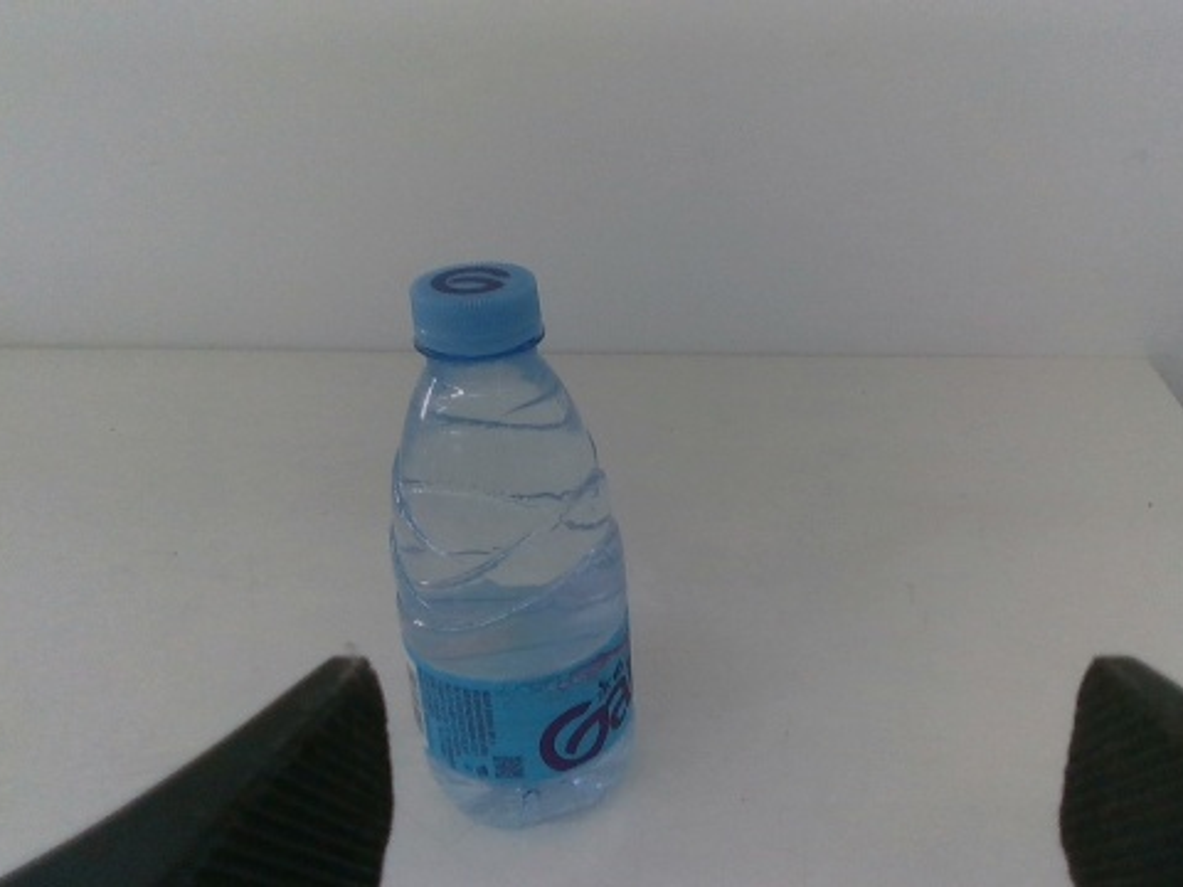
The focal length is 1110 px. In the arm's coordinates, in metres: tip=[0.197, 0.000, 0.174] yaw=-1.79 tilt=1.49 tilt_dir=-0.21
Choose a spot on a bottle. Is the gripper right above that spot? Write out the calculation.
Bottle: at (511, 567)
Spot straight below the gripper: below the picture
Offset right in the picture ≈ -0.050 m
Offset up in the picture ≈ 0.152 m
Picture right, in the arm's axes = (cos(yaw), sin(yaw)) = (cos(-1.79), sin(-1.79)) = (-0.217, -0.976)
Picture up, in the arm's axes = (-sin(yaw), cos(yaw)) = (0.976, -0.217)
Move = offset right × picture right + offset up × picture up = -0.050 × (-0.217, -0.976) + 0.152 × (0.976, -0.217) = (0.159, 0.016) m
Goal = tip + move = (0.197, 0.000) + (0.159, 0.016) = (0.356, 0.016) m
Length of the move = √(0.159² + 0.016²) = 0.160 m
Lined up (within 0.02 m)? 0.160 ≥ 0.02, so no
